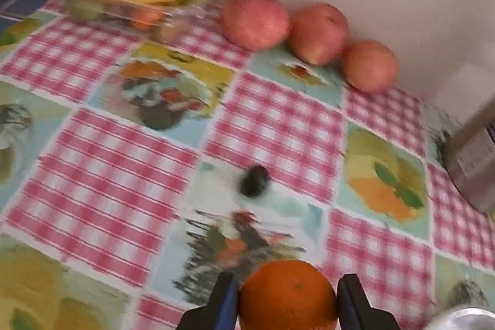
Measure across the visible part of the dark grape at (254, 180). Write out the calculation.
Actual span ≈ 2.8 cm
Endpoints: (246, 197), (262, 165)
Span in the image = sqrt((262 - 246)^2 + (197 - 165)^2) = 36 px
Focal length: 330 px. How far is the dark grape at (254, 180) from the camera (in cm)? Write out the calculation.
Depth = focal length * actual span / span in the image = 330 * 2.8 / 36 = 25.7 cm
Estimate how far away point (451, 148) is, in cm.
40.3
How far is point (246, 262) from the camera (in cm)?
24.3
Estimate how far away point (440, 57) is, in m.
0.408
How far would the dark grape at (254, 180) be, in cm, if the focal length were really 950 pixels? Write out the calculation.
Depth = focal length * actual span / span in the image = 950 * 2.8 / 36 = 73.9 cm
